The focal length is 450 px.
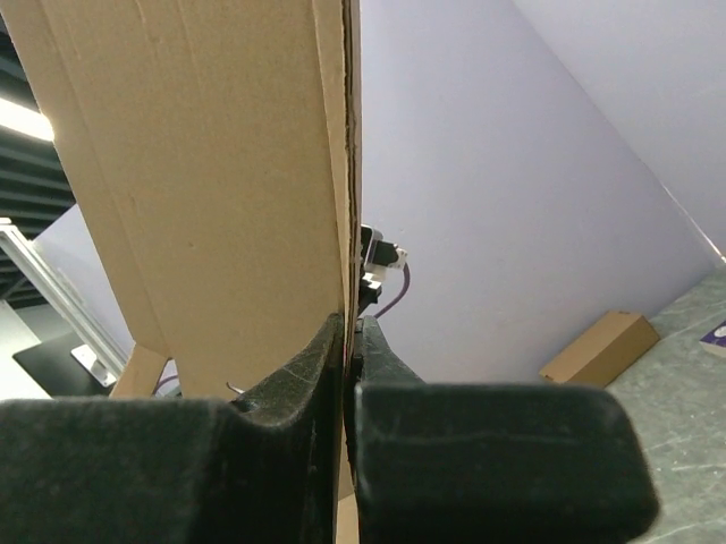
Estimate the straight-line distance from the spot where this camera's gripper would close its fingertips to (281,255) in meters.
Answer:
0.05

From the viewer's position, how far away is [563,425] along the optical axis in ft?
0.11

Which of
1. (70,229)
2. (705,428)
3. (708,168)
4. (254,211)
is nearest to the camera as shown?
(254,211)

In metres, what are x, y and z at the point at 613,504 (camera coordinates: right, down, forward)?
(0.016, 0.016, 0.029)

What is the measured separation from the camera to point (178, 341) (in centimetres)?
22.6

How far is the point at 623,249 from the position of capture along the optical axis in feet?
2.74

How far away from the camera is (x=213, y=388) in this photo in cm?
23.5

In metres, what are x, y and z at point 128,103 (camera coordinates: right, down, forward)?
(-0.089, -0.060, 0.162)

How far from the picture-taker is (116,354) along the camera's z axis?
2.941 feet

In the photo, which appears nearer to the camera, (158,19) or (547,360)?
(158,19)

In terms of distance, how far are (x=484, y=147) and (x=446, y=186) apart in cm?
10.1

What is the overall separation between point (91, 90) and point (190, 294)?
91 millimetres

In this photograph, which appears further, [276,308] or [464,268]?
[464,268]

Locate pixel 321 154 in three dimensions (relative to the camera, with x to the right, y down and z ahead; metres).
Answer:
(-0.017, -0.040, 0.155)

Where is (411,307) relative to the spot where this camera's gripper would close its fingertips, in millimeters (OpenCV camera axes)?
(80, 59, 718)

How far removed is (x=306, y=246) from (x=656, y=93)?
72.4 cm

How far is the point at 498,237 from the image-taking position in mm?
847

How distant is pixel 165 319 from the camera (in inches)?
8.70

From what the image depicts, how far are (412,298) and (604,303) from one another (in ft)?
1.20

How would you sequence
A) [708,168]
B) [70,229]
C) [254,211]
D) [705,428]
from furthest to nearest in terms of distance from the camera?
1. [70,229]
2. [708,168]
3. [705,428]
4. [254,211]

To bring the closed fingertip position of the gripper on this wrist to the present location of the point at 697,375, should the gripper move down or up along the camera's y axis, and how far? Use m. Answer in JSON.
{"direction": "down", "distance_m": 0.132}

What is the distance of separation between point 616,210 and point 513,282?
0.23m

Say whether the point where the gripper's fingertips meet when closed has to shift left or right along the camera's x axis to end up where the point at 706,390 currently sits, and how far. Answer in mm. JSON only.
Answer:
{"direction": "right", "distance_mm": 444}

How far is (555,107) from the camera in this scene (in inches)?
32.30

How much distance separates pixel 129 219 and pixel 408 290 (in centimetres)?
69.8

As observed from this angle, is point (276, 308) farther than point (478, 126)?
No

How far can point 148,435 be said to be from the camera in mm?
32
